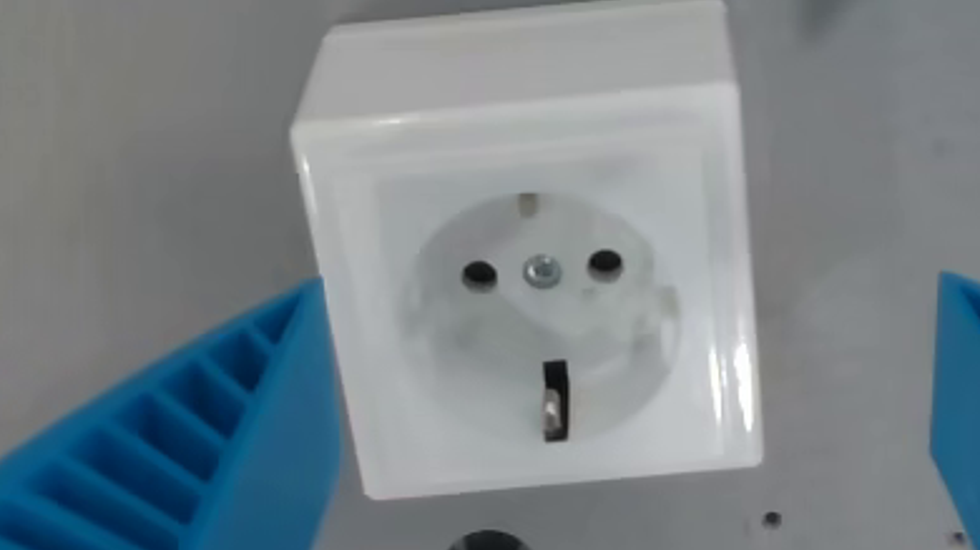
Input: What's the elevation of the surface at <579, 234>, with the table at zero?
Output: It's 35 millimetres up.
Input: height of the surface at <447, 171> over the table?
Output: It's 48 millimetres up.
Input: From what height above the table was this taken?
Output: The camera is at 240 millimetres.
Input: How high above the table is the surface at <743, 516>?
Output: Its height is 0 millimetres.
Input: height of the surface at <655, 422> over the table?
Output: Its height is 50 millimetres.
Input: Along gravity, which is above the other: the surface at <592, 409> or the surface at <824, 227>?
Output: It's the surface at <592, 409>.
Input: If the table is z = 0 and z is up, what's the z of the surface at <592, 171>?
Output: It's 49 millimetres up.
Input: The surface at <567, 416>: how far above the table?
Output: It's 45 millimetres up.
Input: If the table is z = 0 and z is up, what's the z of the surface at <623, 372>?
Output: Its height is 41 millimetres.
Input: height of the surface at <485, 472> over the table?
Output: Its height is 47 millimetres.
